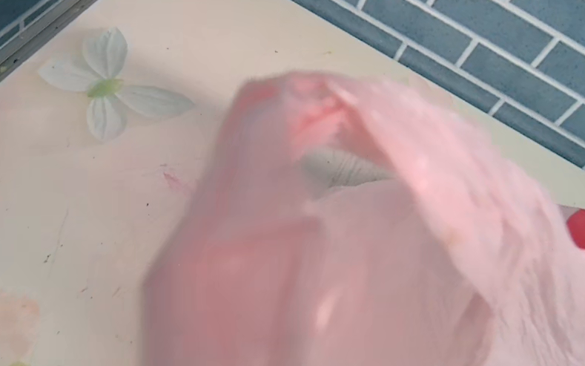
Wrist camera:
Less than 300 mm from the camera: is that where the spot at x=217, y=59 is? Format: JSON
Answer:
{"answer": false}
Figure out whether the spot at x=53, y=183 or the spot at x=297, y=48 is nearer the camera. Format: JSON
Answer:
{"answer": "spot at x=53, y=183"}
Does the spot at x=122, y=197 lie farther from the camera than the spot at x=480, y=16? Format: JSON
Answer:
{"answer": false}
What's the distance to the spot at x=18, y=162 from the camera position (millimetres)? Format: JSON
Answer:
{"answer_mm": 345}
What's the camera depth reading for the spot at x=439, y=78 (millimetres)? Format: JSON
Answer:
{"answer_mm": 586}
